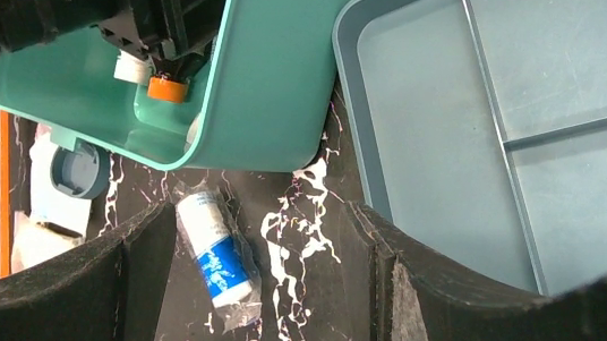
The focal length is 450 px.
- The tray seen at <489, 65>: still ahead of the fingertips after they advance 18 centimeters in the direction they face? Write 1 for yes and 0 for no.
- 0
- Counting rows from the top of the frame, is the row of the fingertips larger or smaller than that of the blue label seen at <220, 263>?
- smaller
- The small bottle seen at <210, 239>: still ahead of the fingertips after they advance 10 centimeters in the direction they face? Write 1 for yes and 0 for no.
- 0
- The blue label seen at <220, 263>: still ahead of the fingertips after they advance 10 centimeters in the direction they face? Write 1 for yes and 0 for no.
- 0
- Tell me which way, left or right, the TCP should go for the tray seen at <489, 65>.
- right
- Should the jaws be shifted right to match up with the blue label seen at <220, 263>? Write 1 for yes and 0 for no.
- 0
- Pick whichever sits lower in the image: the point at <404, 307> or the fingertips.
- the point at <404, 307>
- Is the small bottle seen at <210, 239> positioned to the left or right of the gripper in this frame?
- left
